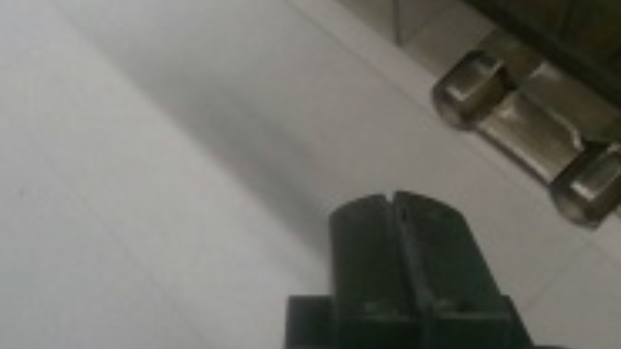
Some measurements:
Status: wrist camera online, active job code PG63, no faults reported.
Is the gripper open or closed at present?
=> The gripper appears closed.
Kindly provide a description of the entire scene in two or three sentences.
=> The view shows a pale, smooth surface crossed by faint lines and a soft diagonal shadow. Black gripper fingers extend into the frame from the bottom. At the upper right there is a shiny metallic item with two rounded ends, beside darker brownish material.
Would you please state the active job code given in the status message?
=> The active job code is PG63.
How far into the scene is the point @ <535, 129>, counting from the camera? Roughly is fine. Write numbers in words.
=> Twelve centimetres
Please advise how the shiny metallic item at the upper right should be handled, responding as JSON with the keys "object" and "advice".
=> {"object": "shiny metallic item with two rounded ends", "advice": "Approach slowly, check whether it is attached to anything before pulling, and avoid scraping its surface."}
